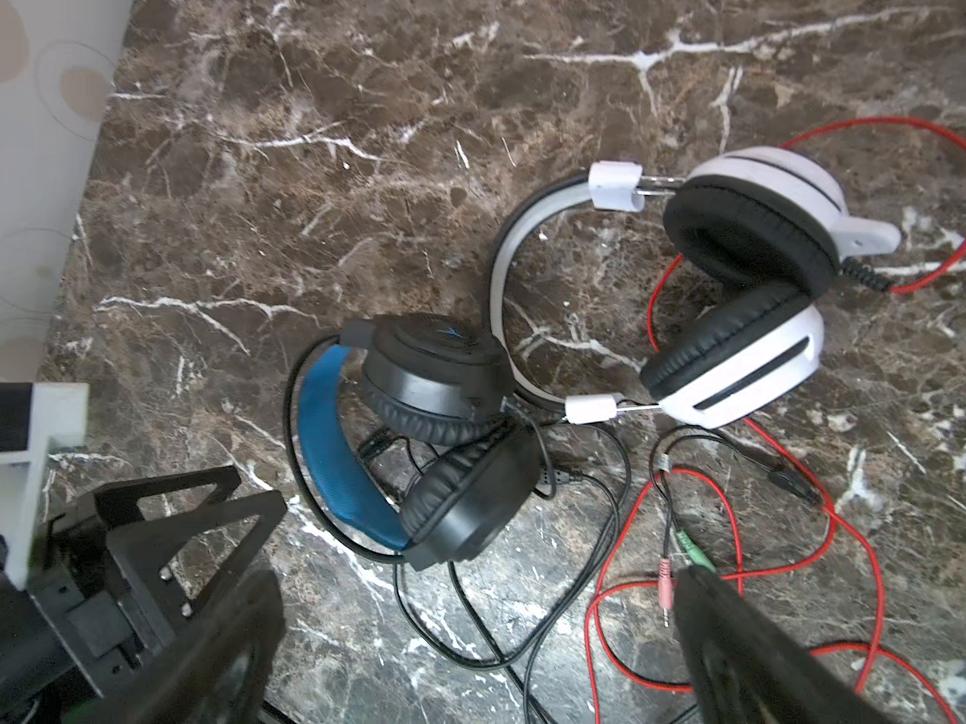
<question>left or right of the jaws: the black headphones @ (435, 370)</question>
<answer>Confirmed: left.</answer>
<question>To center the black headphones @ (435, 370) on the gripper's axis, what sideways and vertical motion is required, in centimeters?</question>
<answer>Move 2.3 centimeters to the left and 2.3 centimeters down.</answer>
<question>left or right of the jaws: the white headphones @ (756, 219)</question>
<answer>Confirmed: right.</answer>
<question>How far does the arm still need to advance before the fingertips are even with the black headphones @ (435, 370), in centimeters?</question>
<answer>14.1 centimeters more.</answer>
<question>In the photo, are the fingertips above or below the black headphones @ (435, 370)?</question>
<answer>In the photo, the fingertips are below the black headphones @ (435, 370).</answer>
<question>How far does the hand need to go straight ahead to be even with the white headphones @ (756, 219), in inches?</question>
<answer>Roughly 6.1 inches ahead of the tips.</answer>
